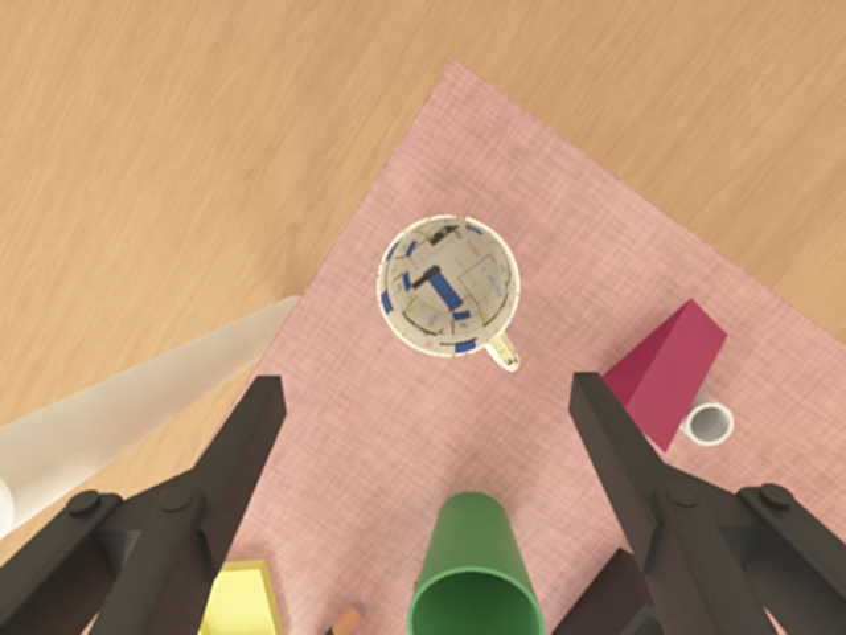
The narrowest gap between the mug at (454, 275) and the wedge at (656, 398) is 7 cm.
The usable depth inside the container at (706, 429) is 3 cm.
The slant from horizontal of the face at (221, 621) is 0°.
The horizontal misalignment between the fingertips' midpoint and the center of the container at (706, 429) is 21 cm.
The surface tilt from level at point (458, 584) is 83°.
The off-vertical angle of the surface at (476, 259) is 90°.
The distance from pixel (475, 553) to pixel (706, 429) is 19 cm.
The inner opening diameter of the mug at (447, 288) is 8 cm.
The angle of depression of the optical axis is 77°.
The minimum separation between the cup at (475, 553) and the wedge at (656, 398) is 12 cm.
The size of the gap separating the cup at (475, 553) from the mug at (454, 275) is 12 cm.
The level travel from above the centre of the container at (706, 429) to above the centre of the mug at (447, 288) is 21 cm.
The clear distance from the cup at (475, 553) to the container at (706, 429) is 14 cm.
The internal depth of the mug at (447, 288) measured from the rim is 9 cm.
